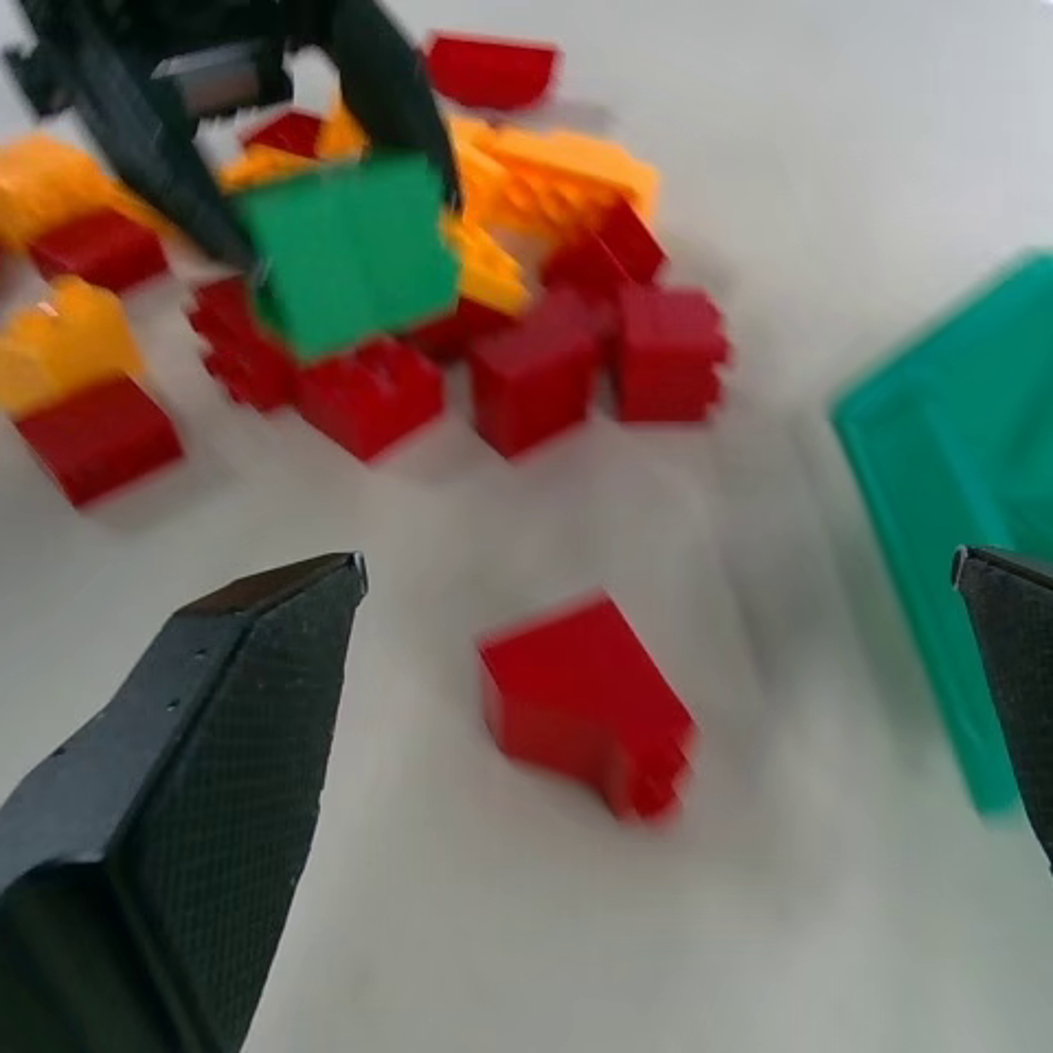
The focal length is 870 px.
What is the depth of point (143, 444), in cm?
22.6
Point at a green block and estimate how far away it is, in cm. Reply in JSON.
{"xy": [360, 264], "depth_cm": 19.4}
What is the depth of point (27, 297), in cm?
27.1
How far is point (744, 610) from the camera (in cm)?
22.1
